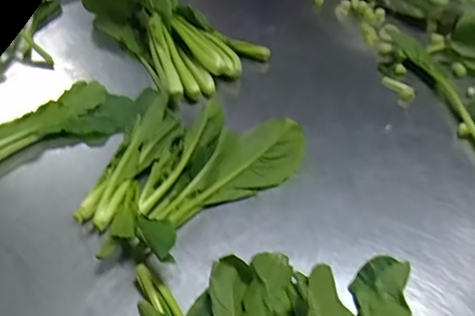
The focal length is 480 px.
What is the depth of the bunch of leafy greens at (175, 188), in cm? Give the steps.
Edge pixels: (99, 258), (295, 121)
True span ≈ 28.1 cm
Apparent span = √((295 - 99)² + (258 - 121)²) = 239 px
Depth = focal length × true span / apparent span = 480 × 28.1 / 239 = 56.4 cm
